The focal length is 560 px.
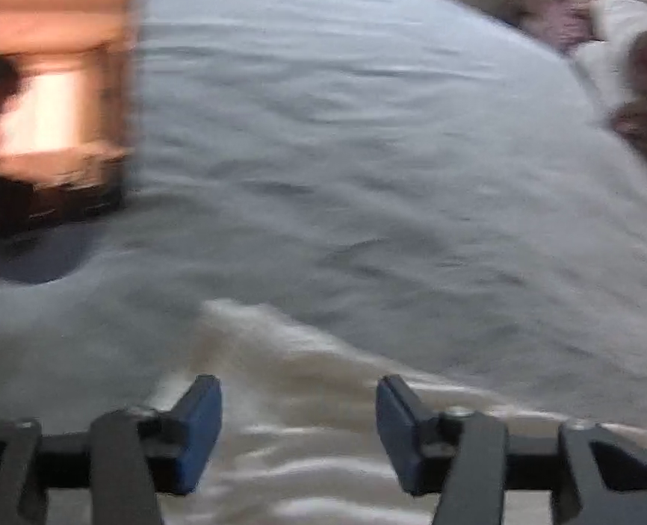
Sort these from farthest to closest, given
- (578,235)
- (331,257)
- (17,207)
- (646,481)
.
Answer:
(578,235) → (331,257) → (17,207) → (646,481)

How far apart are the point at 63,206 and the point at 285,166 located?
196 mm

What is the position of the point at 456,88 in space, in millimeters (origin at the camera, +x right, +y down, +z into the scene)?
(184, -238, 729)

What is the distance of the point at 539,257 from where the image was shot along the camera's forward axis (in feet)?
1.465

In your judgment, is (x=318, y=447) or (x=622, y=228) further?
(x=622, y=228)

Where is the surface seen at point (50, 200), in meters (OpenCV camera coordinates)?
(-0.115, -0.026, 0.215)

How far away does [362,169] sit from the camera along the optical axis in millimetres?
434

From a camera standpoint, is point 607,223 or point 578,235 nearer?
point 578,235

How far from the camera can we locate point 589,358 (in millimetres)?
366

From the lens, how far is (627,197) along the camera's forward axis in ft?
2.295

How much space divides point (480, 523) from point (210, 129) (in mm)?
364

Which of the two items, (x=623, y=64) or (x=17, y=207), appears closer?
(x=17, y=207)

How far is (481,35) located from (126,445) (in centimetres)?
127.6

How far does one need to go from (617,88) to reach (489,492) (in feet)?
4.032

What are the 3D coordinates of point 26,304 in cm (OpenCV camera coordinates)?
(-13.3, 1.9, 22.6)

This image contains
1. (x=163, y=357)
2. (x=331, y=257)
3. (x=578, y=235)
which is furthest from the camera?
(x=578, y=235)

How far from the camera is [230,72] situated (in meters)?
0.478

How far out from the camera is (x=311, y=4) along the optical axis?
2.550ft

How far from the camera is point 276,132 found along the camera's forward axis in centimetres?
42.6

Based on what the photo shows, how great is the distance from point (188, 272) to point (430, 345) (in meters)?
0.138

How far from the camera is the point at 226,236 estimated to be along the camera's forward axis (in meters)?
0.311

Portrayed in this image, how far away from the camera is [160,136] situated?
36.0cm

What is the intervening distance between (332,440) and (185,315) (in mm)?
91
